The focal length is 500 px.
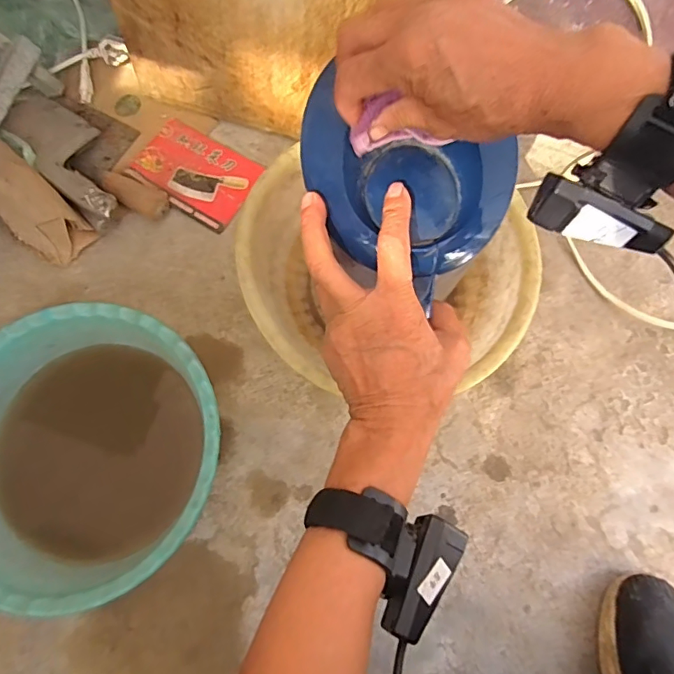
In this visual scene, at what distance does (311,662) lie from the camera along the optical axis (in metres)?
0.234

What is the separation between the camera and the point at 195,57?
562 mm

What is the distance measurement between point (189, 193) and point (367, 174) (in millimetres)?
348

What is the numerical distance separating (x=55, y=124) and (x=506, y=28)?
57.9cm

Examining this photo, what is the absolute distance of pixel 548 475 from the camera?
52.6 cm

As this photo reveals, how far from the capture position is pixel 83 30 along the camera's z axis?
2.123 feet

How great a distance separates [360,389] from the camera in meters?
0.322

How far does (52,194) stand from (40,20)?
0.276 meters

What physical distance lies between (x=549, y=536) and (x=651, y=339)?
241 mm

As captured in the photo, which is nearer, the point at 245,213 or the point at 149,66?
the point at 245,213

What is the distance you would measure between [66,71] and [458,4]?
0.601m

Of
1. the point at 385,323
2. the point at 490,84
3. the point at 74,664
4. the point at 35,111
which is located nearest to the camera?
the point at 490,84

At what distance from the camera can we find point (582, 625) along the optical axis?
0.491 metres

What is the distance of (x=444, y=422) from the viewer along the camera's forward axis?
0.543 meters

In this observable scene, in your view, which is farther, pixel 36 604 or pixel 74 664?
pixel 74 664

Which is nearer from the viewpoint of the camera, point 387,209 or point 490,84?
point 490,84

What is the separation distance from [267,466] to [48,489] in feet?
0.969

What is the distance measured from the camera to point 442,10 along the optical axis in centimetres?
26.0

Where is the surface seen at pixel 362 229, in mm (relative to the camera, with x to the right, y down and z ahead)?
(16, -69, 319)

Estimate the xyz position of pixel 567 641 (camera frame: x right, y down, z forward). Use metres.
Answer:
(0.221, 0.291, 0.488)

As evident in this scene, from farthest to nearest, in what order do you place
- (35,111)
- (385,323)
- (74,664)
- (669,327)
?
(35,111) > (669,327) > (74,664) > (385,323)

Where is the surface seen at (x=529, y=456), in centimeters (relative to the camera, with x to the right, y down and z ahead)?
(20.2, 12.5, 53.1)

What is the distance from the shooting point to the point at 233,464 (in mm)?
532
